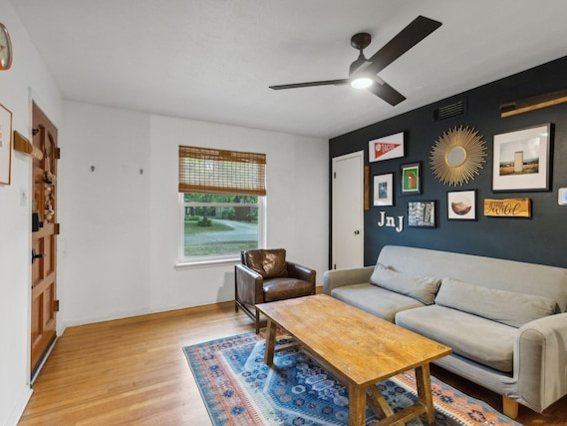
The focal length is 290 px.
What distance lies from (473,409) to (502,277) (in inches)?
42.9

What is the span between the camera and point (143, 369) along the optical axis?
2417 millimetres

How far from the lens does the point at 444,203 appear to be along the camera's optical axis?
3.09 metres

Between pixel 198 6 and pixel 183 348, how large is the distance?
2678 millimetres

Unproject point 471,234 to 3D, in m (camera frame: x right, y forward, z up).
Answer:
(1.87, 2.85, -0.22)

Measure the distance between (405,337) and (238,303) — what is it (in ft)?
7.32

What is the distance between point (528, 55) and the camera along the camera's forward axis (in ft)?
7.17

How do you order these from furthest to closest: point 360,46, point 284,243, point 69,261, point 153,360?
1. point 284,243
2. point 69,261
3. point 153,360
4. point 360,46

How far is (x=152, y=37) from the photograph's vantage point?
207cm

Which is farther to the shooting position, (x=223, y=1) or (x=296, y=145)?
(x=296, y=145)

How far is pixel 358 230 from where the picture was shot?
4295mm

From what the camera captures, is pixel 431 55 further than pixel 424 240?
No

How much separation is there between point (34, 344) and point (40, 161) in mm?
1479

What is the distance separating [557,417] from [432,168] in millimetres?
2288

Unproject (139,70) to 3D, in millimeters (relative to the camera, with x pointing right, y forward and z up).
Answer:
(-1218, 2555, 1207)

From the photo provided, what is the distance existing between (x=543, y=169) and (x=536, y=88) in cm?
68

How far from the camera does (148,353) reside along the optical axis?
2.68 metres

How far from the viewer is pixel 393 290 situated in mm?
3043

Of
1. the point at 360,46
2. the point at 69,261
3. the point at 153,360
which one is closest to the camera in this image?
the point at 360,46

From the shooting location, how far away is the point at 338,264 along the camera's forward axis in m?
4.71

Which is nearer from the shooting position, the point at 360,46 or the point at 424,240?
the point at 360,46

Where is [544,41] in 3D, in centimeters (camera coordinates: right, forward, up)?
(184, 199, 120)

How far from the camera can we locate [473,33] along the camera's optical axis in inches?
75.9
